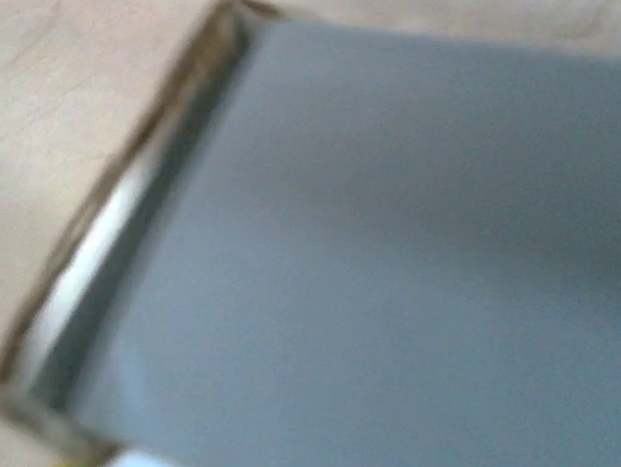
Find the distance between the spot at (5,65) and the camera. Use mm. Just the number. 250
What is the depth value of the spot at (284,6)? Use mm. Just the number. 250
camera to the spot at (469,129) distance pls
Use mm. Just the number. 125
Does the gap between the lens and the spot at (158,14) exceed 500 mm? No
